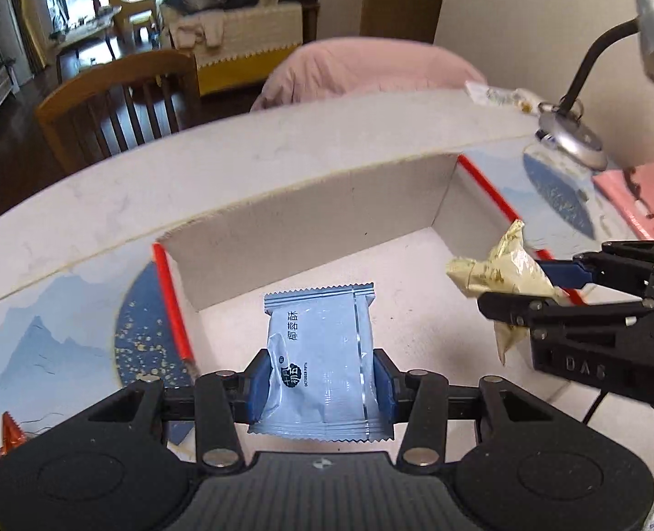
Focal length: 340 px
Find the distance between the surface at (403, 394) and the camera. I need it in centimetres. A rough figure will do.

about 10 cm

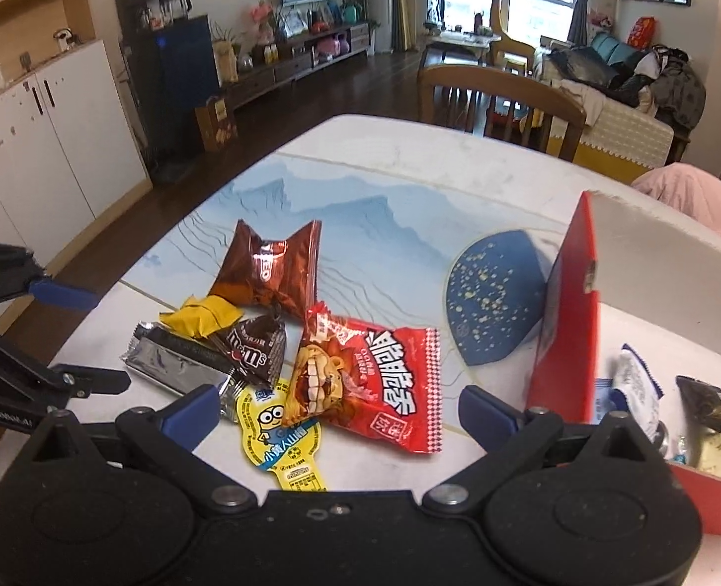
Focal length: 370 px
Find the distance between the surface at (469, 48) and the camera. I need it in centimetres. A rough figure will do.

about 260 cm

